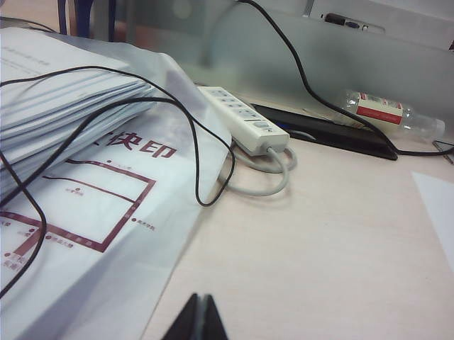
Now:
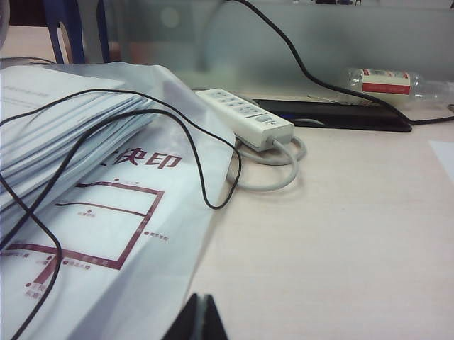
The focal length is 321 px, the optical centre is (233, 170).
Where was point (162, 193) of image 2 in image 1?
[154, 182]
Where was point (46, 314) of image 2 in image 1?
[23, 287]
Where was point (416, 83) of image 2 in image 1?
[407, 115]
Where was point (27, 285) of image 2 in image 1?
[6, 255]
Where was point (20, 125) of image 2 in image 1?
[19, 89]
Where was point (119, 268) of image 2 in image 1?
[102, 251]
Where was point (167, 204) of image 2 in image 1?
[157, 194]
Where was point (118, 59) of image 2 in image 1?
[122, 39]
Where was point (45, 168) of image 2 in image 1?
[39, 138]
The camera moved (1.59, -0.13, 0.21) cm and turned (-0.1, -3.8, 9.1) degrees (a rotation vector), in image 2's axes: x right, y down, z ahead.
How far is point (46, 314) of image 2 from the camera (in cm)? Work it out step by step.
In image 1: (23, 287)
Lens distortion: small
Corrected for the turn = (23, 287) rotated by (0.1, 3.8, -9.1) degrees = (72, 311)
Parallax in x = 72 − 46 = 26 px
Pixels from centre = 72 − 233 = -161 px
Depth = (focal length × move right − pixels from centre × move ahead) / parallax = (321 × 1.59 − (-161) × 0.21) / 26 = (510.39 − (-33.81)) / 26 = 544.2 / 26 = 20.9 cm
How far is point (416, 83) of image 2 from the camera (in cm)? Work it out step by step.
In image 1: (407, 115)
Lens distortion: small
Corrected for the turn = (407, 115) rotated by (0.1, 3.8, -9.1) degrees = (424, 83)
Parallax in x = 424 − 416 = 8 px, too small to triangulate
Estimated depth ≈ 57.0 cm
